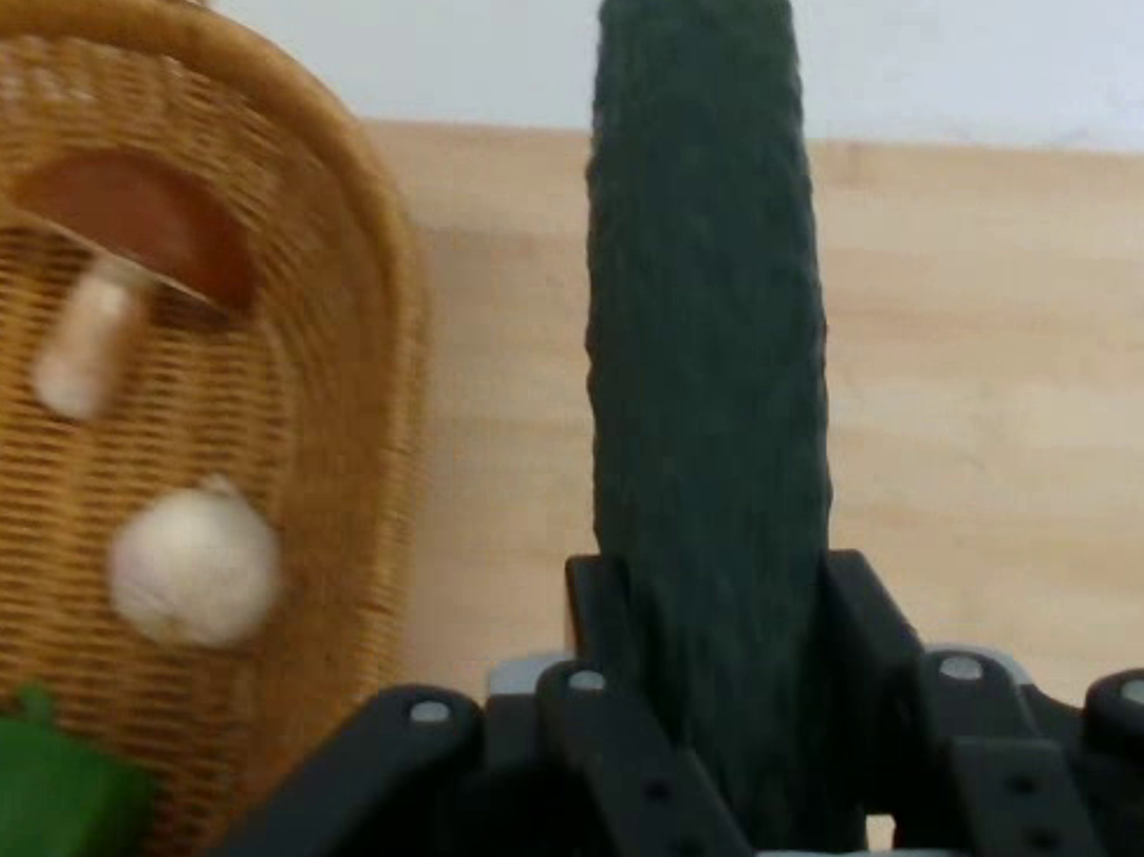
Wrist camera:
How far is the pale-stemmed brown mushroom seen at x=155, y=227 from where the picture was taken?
41.3cm.
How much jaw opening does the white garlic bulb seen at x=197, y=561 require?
4.7cm.
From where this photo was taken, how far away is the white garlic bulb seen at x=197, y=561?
39.1cm.
